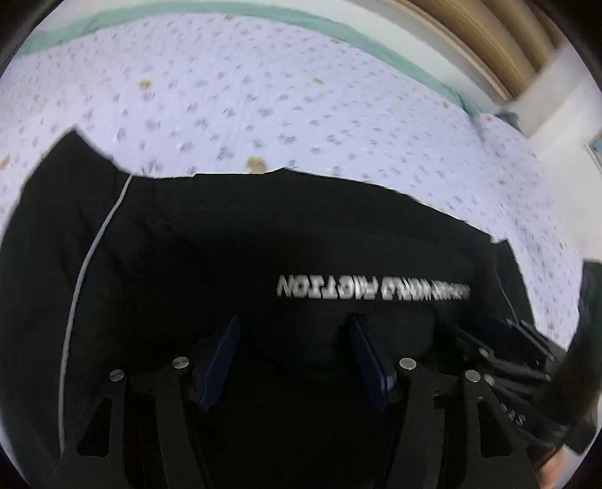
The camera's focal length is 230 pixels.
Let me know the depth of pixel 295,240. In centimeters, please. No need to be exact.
About 15 centimeters.
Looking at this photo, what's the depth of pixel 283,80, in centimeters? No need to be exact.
About 25 centimeters.
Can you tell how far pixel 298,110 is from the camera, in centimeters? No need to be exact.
About 24 centimeters.
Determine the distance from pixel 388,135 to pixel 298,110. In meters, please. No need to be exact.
About 0.14 meters.
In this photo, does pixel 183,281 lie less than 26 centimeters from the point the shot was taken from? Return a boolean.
True
